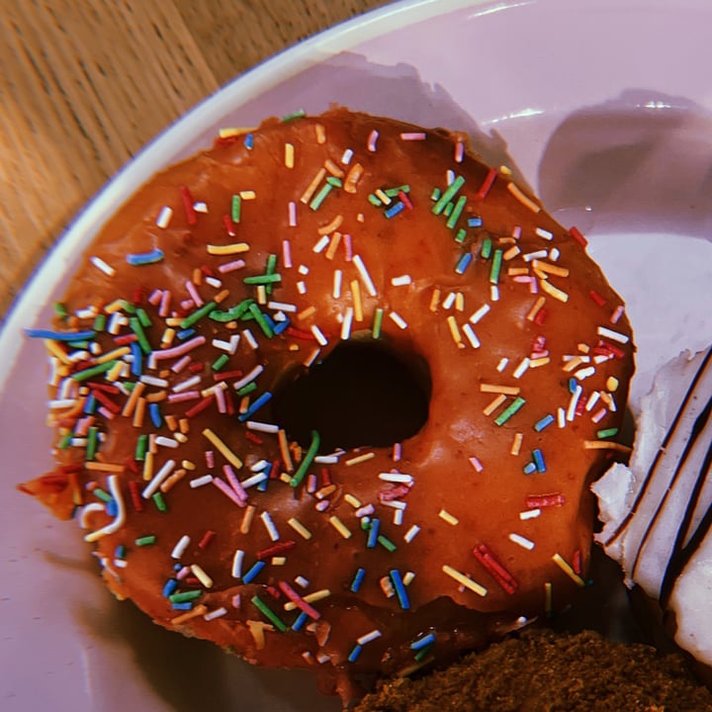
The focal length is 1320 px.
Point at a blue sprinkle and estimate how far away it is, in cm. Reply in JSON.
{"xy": [59, 334], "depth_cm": 20.3}
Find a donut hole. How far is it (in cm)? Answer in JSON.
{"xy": [356, 398], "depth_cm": 23.4}
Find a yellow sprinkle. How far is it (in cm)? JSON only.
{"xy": [606, 446], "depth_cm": 20.2}
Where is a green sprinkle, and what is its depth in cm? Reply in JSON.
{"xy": [307, 460], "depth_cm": 20.5}
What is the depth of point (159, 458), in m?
0.201
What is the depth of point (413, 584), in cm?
20.0
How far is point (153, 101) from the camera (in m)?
0.241
